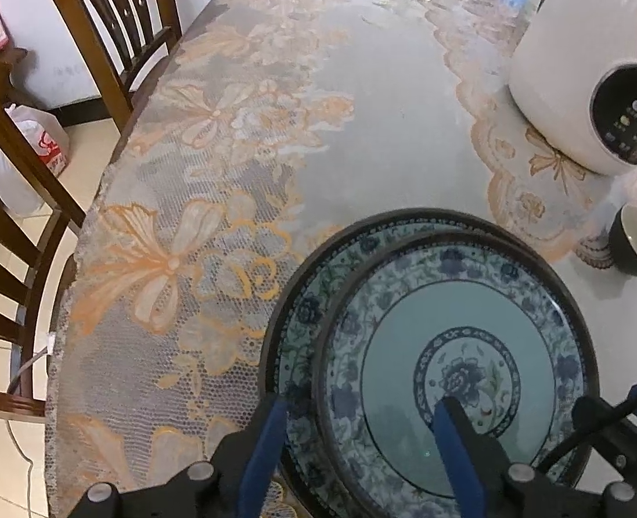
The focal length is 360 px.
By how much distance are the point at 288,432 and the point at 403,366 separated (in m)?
0.057

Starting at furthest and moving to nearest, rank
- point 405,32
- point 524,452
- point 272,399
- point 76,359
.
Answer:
point 405,32 > point 76,359 > point 524,452 > point 272,399

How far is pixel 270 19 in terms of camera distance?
31.2cm

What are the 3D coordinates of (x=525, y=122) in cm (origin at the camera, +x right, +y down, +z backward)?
(18.1, -13.2, -26.7)

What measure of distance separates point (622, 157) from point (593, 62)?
0.286 ft

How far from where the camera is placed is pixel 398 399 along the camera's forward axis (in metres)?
0.138

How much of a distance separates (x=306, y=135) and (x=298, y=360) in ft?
0.490

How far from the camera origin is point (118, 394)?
146mm

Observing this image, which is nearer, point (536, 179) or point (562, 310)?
point (562, 310)

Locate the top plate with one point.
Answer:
(459,373)

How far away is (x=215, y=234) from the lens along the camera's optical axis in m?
0.188

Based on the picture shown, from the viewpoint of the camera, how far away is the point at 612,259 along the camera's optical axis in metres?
0.206

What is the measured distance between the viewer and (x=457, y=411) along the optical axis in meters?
0.096

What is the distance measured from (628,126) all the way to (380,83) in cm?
20.2

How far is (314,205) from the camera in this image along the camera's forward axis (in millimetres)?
201

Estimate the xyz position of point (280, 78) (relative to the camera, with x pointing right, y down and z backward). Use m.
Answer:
(-0.033, -0.145, -0.257)

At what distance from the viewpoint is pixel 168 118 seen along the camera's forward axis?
23.2 cm

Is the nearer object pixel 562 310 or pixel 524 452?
pixel 524 452
